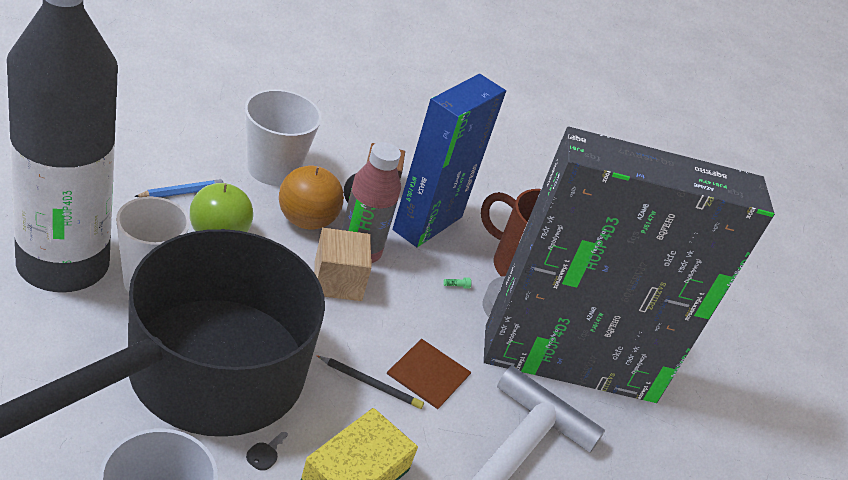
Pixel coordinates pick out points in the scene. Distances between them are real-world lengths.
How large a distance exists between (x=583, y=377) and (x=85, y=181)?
0.520m

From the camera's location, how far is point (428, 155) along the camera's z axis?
1.052 meters

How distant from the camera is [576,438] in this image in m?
0.954

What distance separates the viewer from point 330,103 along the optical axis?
129.2 cm

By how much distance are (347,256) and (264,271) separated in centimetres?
9.3

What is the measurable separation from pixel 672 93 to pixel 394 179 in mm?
675

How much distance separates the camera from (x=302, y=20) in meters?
1.428

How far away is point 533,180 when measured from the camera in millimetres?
1273

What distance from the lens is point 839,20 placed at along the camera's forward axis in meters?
1.898

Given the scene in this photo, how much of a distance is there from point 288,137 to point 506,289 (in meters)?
0.298

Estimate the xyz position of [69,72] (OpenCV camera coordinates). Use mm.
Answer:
(-286, -135, 801)

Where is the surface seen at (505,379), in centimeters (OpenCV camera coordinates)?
(8.0, 13.8, 97.8)

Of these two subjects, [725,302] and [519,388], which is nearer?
[519,388]

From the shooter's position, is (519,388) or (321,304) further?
(519,388)

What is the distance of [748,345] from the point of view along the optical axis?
3.726 ft

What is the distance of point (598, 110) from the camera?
4.724ft

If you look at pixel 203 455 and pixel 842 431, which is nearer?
pixel 203 455
